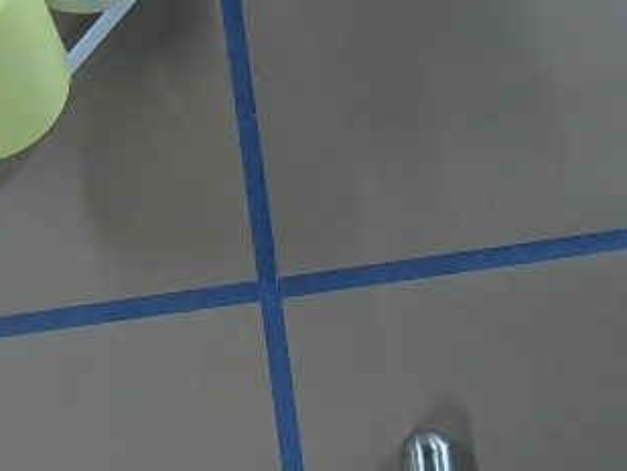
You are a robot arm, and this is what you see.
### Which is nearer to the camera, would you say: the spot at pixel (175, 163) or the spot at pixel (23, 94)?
spot at pixel (23, 94)

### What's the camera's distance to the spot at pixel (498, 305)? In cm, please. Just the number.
43.6

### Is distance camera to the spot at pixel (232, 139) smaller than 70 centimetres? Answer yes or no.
Yes

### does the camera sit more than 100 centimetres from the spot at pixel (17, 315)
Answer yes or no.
No

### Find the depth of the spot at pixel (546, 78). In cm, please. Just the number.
45.2

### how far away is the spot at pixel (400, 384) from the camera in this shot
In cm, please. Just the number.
43.2

